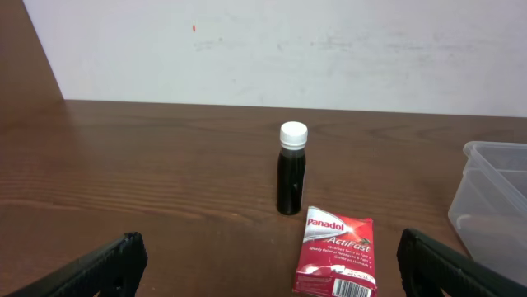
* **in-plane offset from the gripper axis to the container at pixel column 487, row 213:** right 21.3 centimeters / down 9.4 centimeters
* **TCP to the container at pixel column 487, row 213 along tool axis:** 13.0 centimeters
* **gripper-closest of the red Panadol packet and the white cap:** the red Panadol packet
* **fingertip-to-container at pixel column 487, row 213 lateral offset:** right 21.3 centimeters
